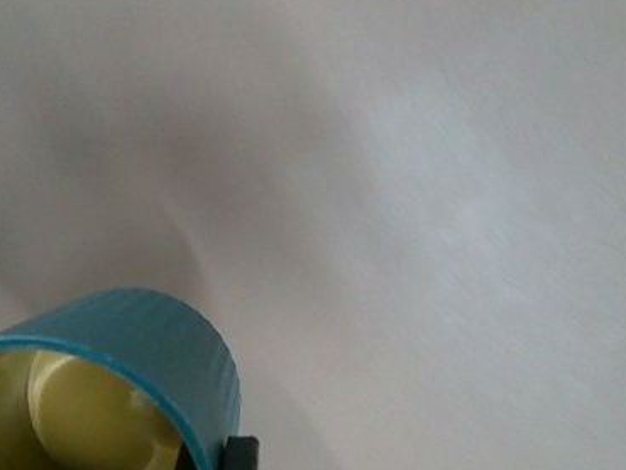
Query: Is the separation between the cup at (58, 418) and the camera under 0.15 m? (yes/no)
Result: No
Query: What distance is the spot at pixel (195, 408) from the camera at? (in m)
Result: 0.141
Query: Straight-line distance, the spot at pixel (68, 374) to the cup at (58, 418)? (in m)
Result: 0.014
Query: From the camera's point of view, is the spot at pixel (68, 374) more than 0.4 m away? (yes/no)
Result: No
